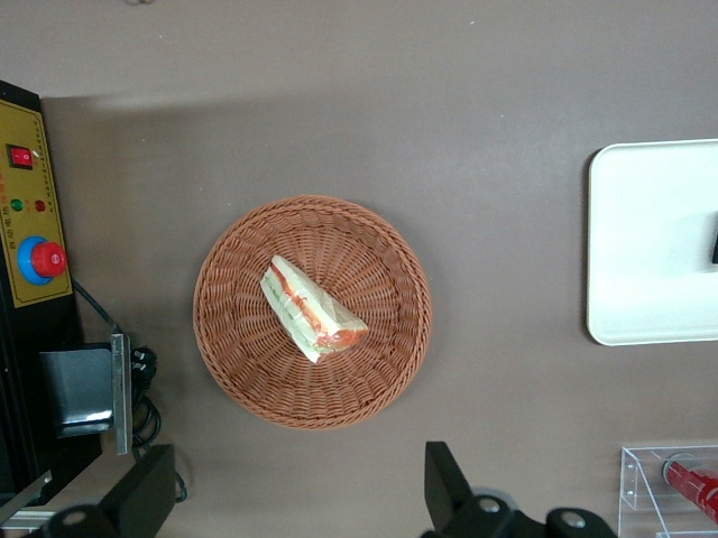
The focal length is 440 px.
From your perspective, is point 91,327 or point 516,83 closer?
point 516,83

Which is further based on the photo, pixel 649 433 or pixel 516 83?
pixel 649 433

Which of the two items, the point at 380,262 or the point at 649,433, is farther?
the point at 649,433

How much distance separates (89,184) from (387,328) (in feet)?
1.43

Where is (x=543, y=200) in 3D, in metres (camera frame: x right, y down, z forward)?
(0.237, -0.097, 0.566)

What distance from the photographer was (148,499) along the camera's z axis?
4.81 inches

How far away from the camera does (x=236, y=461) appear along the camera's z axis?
0.62m

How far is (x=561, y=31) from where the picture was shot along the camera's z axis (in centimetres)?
53.9

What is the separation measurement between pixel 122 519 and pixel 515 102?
1.910 ft

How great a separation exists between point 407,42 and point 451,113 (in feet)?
0.34

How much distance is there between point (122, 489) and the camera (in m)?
0.11

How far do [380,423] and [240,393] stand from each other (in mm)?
198

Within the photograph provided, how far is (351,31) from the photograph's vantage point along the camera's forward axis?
21.28 inches

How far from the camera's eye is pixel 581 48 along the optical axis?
54.1 centimetres

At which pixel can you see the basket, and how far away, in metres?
[370,247], 0.556 metres

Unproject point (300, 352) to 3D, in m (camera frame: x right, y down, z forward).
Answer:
(-0.082, 0.104, 0.579)

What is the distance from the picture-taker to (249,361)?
0.58m

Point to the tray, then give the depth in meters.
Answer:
(652,258), 0.573 meters

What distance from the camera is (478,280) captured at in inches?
22.87

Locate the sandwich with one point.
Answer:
(311, 309)
